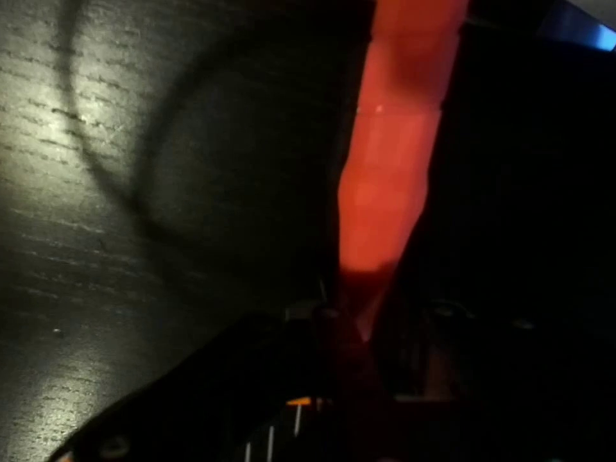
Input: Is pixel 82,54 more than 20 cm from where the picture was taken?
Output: No.
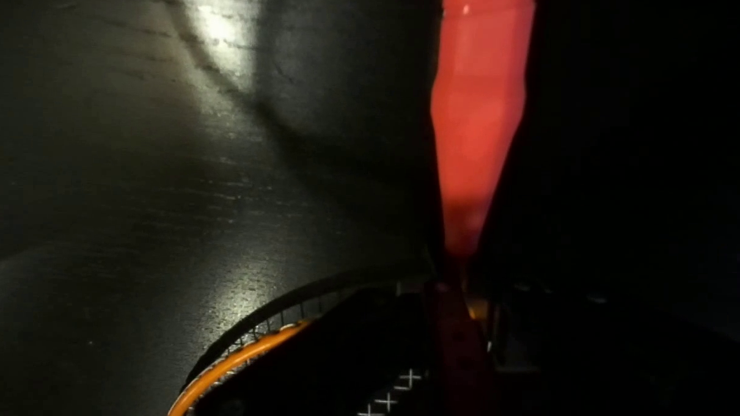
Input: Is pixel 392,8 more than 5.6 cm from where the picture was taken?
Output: Yes.
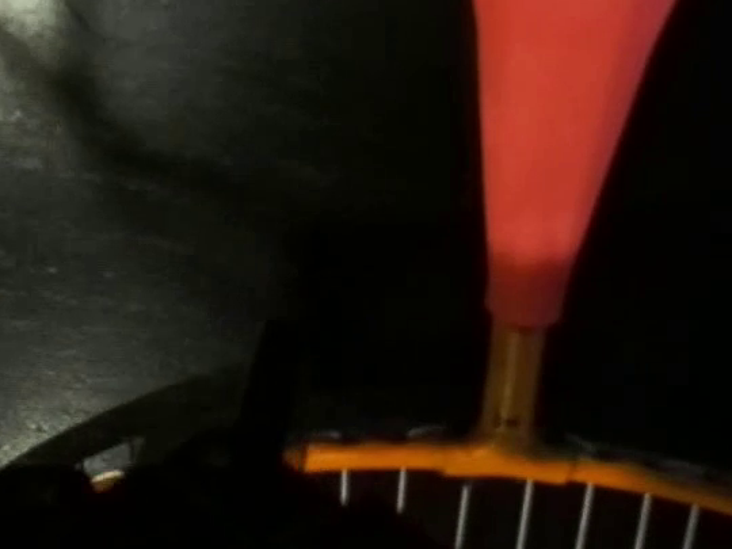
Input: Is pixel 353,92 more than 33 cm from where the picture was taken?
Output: No.
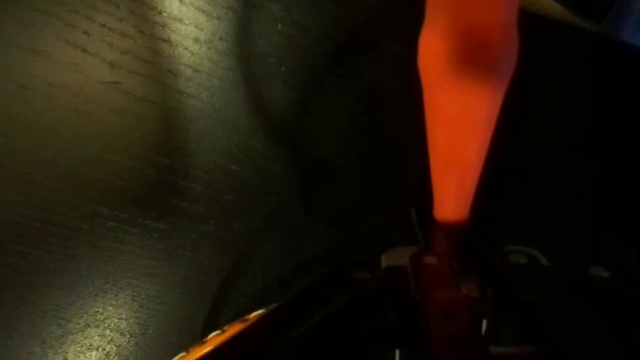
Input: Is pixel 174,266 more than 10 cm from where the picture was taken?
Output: Yes.
